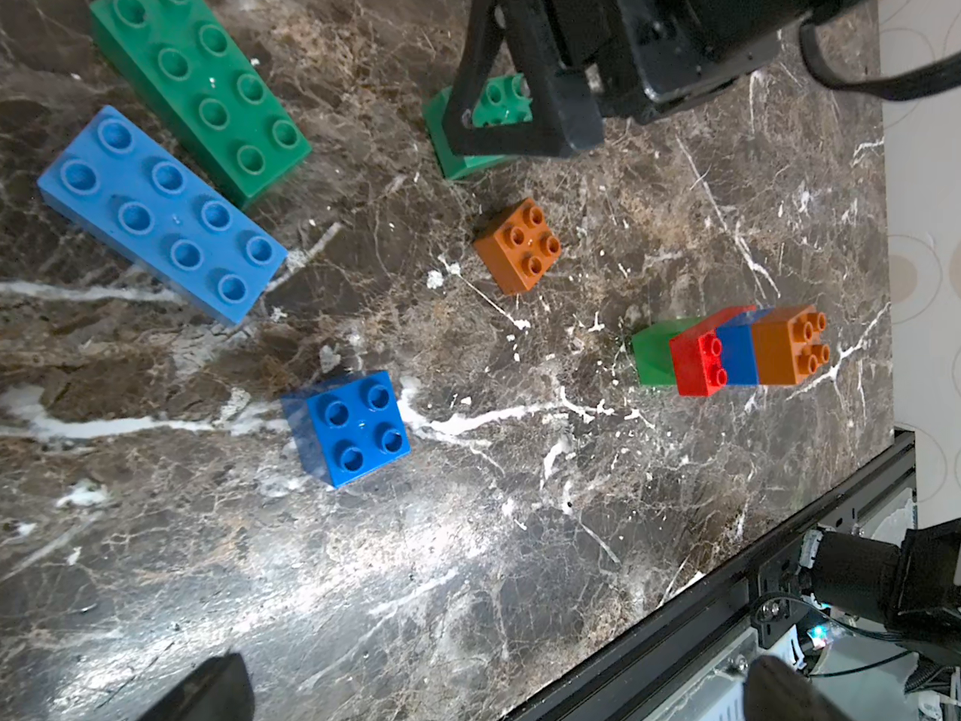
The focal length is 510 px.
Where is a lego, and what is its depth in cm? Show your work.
Pixel: (350, 427)
Endpoints: (335, 385), (363, 475)
Span in the image = sqrt((363 - 335)**2 + (475 - 385)**2) = 94 px
Actual span ~ 3.2 cm
Depth = focal length * actual span / span in the image = 510 * 3.2 / 94 = 17.4 cm
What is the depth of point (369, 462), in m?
0.184
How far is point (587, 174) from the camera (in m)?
0.301
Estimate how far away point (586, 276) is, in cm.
30.3
